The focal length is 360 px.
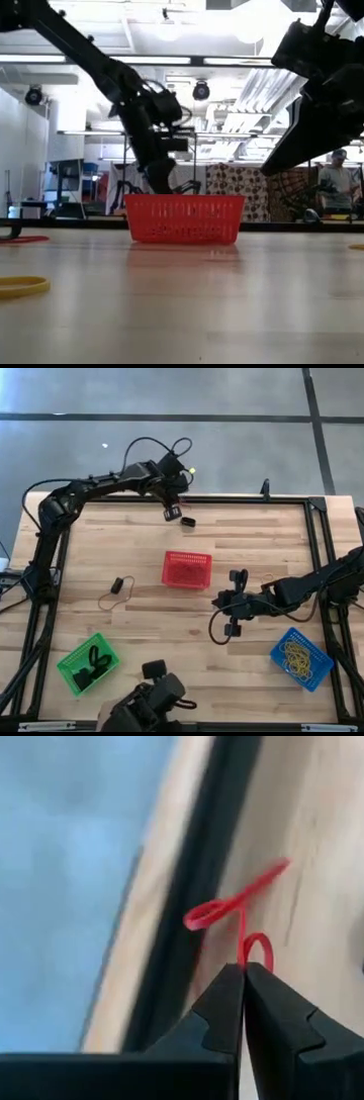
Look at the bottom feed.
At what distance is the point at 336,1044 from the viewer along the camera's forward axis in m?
0.059

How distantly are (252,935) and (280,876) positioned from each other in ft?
0.099

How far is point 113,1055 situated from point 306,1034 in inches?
1.56

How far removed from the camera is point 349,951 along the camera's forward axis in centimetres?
15.3

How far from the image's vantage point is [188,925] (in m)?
0.161

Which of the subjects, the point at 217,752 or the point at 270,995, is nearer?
the point at 270,995

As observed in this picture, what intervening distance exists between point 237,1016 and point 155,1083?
38mm

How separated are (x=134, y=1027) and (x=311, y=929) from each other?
8.8cm

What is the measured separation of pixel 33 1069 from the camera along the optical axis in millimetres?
36

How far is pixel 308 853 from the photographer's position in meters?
0.161

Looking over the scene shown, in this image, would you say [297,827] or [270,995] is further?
[297,827]

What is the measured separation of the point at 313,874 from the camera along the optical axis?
16.0cm

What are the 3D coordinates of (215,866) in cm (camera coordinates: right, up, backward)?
(1.6, 2.3, -16.5)

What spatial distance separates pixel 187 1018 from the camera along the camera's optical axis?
70 mm

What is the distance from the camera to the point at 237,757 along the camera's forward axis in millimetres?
164

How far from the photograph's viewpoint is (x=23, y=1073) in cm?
3.6

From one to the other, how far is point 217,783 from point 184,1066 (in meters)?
0.146

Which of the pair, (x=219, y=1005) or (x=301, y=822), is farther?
(x=301, y=822)

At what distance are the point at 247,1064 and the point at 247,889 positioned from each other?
0.079m

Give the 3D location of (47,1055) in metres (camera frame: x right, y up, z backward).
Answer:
(-0.013, -0.014, -0.037)

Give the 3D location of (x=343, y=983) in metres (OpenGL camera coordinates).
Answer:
(0.070, -0.028, -0.153)
